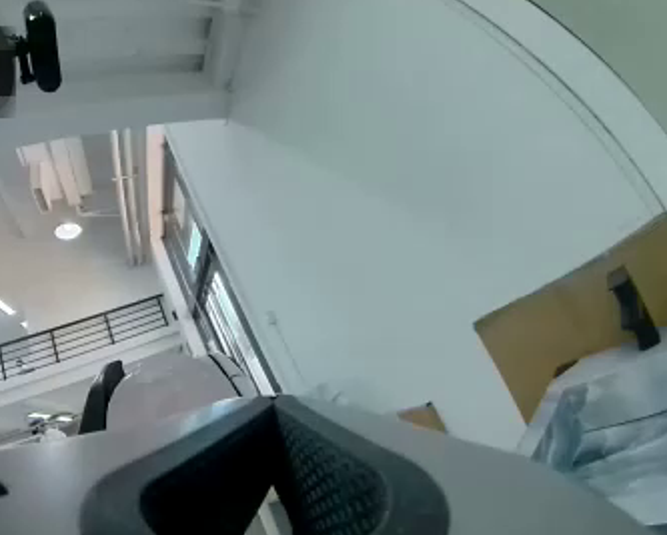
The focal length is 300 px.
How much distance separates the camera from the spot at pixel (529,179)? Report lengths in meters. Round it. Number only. 0.7
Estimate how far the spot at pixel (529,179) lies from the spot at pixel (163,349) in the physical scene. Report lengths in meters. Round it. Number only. 7.5
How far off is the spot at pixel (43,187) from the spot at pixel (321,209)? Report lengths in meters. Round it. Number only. 6.1
